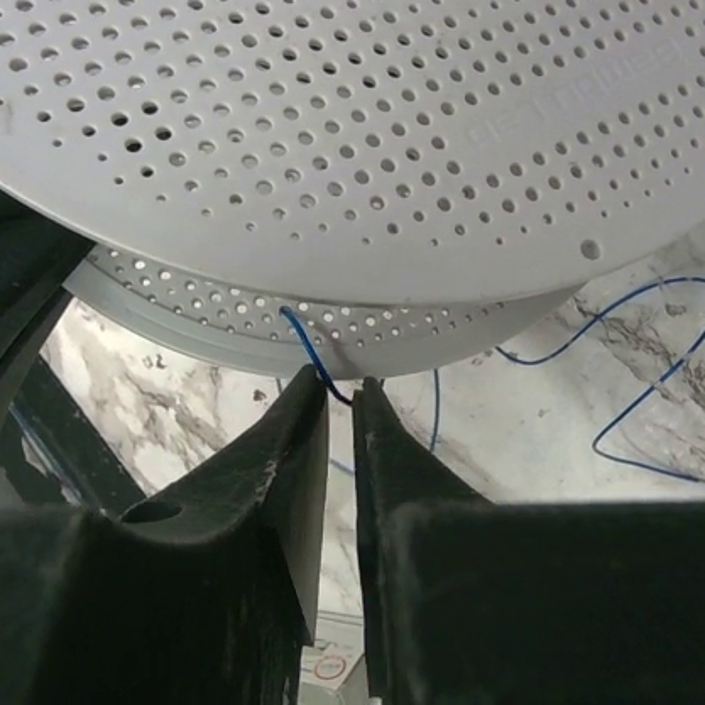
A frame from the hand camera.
In the approach direction, what's the distance between the fingertips and the white perforated spool at (295, 95), in millimetres? Answer: 12
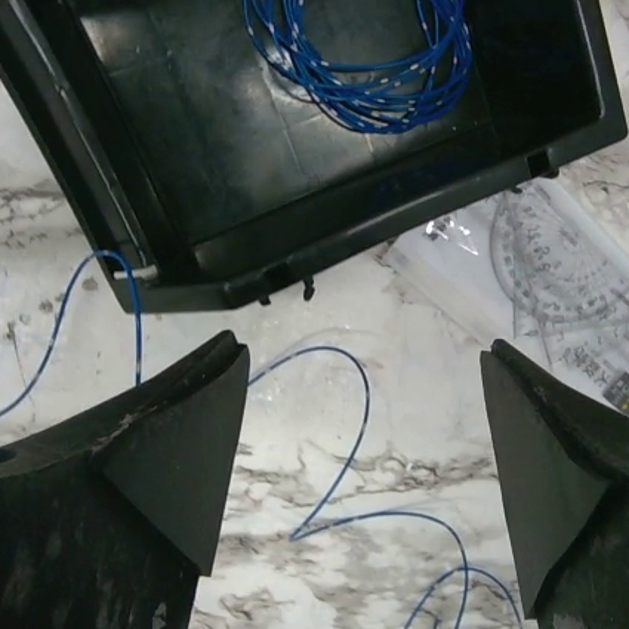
In the approach direction, what's the distance between the fingertips and the blue coil, in millimetres? Answer: 130
